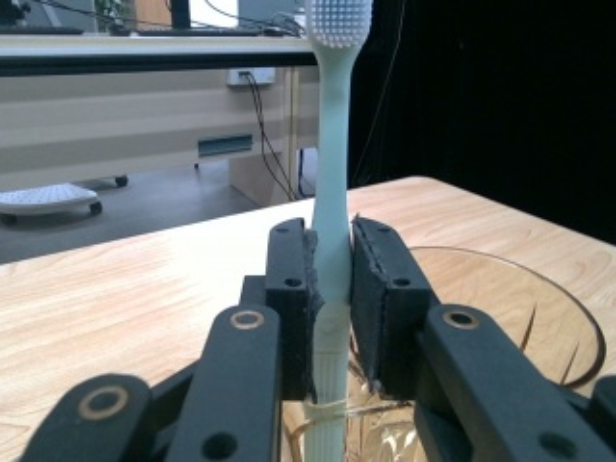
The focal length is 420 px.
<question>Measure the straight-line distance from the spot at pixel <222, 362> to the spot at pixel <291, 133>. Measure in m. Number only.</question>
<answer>1.658</answer>
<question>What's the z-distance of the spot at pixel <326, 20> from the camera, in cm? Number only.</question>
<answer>9.0</answer>
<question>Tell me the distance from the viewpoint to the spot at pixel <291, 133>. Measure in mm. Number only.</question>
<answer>1667</answer>
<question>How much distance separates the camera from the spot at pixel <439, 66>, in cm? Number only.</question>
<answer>143.6</answer>
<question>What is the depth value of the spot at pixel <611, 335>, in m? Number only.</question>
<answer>0.288</answer>
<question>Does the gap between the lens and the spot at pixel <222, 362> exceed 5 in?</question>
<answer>no</answer>
